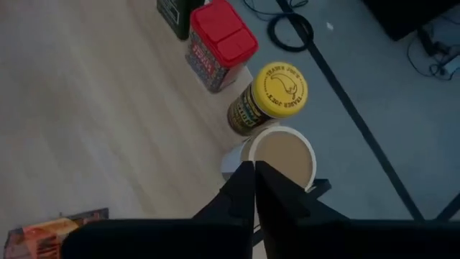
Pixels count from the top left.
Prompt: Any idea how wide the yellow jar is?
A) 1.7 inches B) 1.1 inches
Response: A) 1.7 inches

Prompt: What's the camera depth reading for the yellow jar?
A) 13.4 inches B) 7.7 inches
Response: B) 7.7 inches

